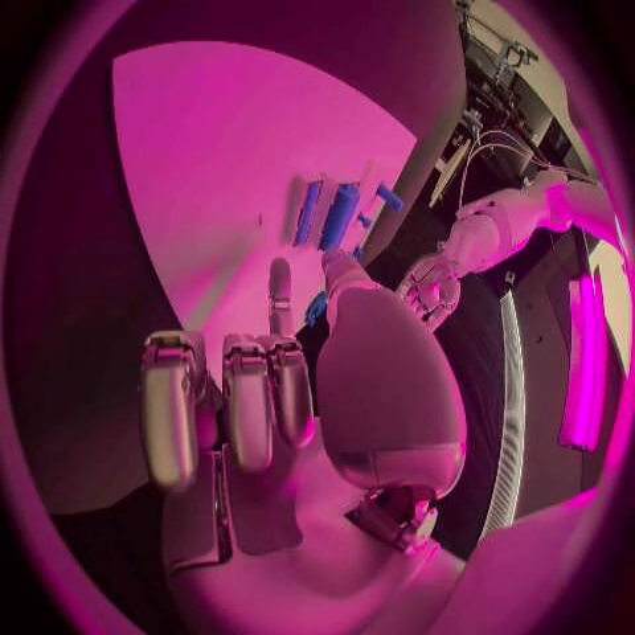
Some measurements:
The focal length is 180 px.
How far apart are the point at (x=282, y=146) and the point at (x=217, y=132) in real space, point to point? (Unit: cm) Round it. Somewhere around 5 centimeters.
is the point at (x=177, y=216) closer than 3.6 centimeters to the camera no
Which one's further back, the point at (x=230, y=154) or the point at (x=187, y=281)? Probably the point at (x=187, y=281).
Find the depth of the point at (x=270, y=188). (Unit: cm) Round it. That's 12 centimeters.
Give me the difference in range between the point at (x=259, y=311) and the point at (x=217, y=132), the first being farther. (Unit: cm) Round it. Something like 16 centimeters.
Give me the range from the camera to the point at (x=282, y=146). (Unit: cm) Round it. About 10 centimeters from the camera.
